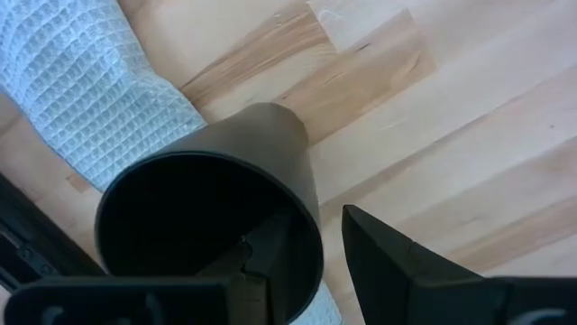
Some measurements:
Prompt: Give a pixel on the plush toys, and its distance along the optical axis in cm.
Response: No plush toys in this image.

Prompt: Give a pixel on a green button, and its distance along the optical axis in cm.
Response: No green button visible.

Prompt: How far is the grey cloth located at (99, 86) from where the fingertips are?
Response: 16.8 cm.

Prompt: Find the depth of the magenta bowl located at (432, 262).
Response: Not in the image.

